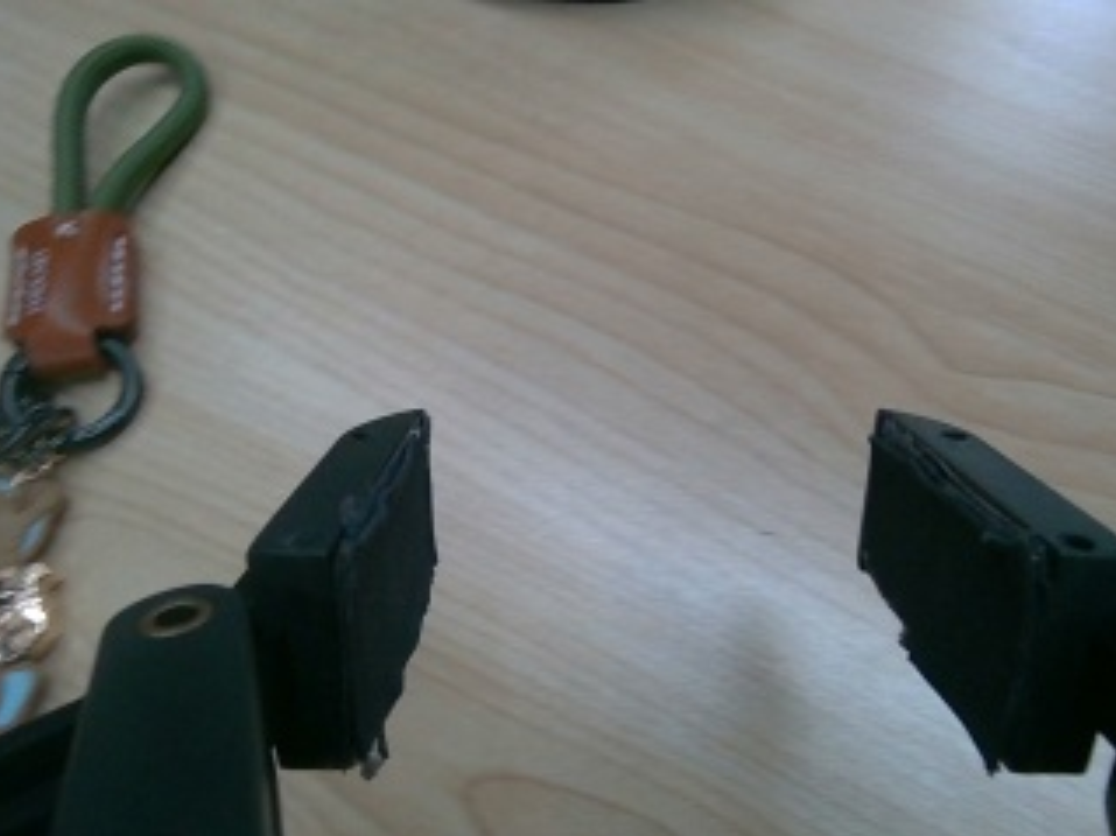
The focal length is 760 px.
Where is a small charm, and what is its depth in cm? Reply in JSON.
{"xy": [8, 627], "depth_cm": 14.2}
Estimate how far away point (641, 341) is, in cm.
16.8
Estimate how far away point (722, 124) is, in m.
0.196
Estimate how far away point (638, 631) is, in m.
0.140
